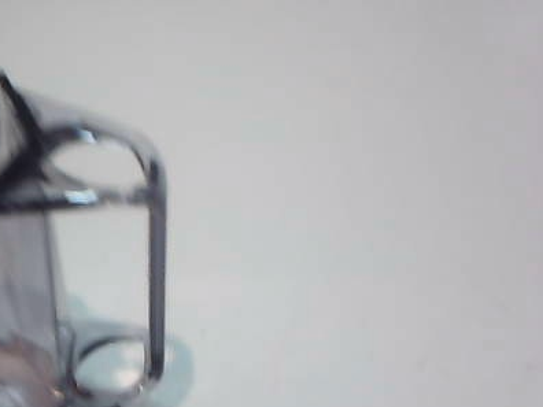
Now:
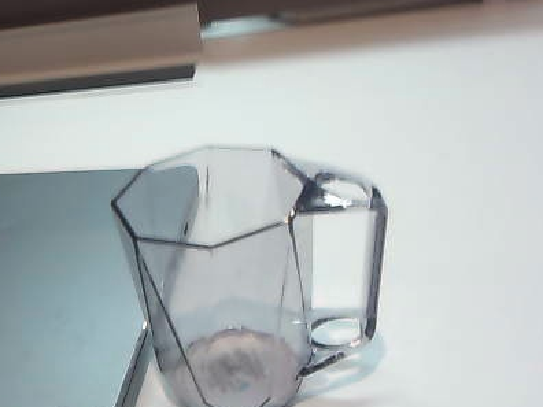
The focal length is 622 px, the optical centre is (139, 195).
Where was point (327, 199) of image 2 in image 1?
[50, 188]
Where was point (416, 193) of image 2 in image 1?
[290, 133]
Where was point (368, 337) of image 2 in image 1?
[153, 380]
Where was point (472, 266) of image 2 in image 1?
[340, 249]
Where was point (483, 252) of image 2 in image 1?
[359, 228]
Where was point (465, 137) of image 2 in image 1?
[368, 57]
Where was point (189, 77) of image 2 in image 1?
out of view
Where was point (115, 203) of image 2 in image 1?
out of view
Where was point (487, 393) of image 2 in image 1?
out of view
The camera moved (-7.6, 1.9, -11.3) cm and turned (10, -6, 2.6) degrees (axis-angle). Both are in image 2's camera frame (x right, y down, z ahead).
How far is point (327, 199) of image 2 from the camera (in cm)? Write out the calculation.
Same point in image 1: (50, 188)
Lens distortion: small
With the camera's turn undone = (50, 188) rotated by (-10, 6, -2.6) degrees = (117, 300)
Shift in x = 117 − 327 = -210 px
Pixels from centre = 117 − 139 = -22 px
Depth = (focal length × move right − pixels from centre × move ahead) ÷ shift = (622 × (-7.6) − (-22) × (-11.3)) ÷ (-210) = (-4727.2 − 248.6) ÷ (-210) = -4975.8 ÷ (-210) = 23.7 cm
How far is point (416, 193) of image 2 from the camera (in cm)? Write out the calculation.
Same point in image 1: (290, 133)
Lens distortion: small
With the camera's turn undone = (290, 133) rotated by (-10, 6, -2.6) degrees = (360, 233)
Shift in x = 360 − 416 = -56 px
Pixels from centre = 360 − 139 = 221 px
Depth = (focal length × move right − pixels from centre × move ahead) ÷ shift = (622 × (-7.6) − 221 × (-11.3)) ÷ (-56) = (-4727.2 − (-2497.3)) ÷ (-56) = -2229.9 ÷ (-56) = 39.8 cm
